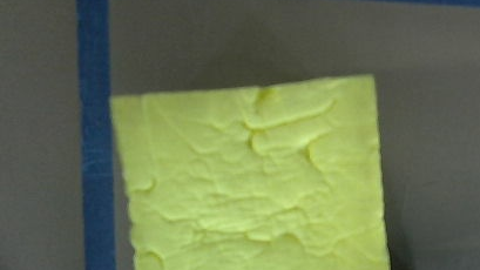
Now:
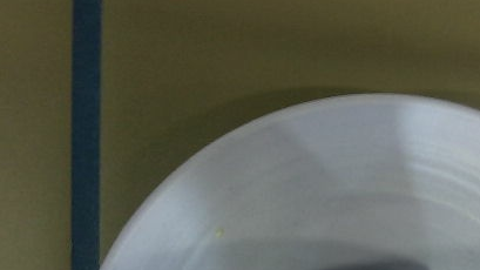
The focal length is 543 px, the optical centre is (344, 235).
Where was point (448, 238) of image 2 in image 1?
out of view
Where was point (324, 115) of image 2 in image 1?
out of view
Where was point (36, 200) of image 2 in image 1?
out of view
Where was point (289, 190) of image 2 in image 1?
out of view
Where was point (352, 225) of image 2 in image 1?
out of view
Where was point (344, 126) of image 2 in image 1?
out of view
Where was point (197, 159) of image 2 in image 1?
out of view
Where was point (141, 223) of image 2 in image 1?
out of view
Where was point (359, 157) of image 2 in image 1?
out of view
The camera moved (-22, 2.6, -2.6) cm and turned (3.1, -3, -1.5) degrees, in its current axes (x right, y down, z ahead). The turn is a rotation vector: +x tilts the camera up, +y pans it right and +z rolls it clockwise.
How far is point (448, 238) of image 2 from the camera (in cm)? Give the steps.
In image 1: out of view, so can't triangulate
Depth ≈ 19.8 cm
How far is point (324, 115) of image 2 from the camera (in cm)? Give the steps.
In image 1: out of view, so can't triangulate
Depth ≈ 17.6 cm
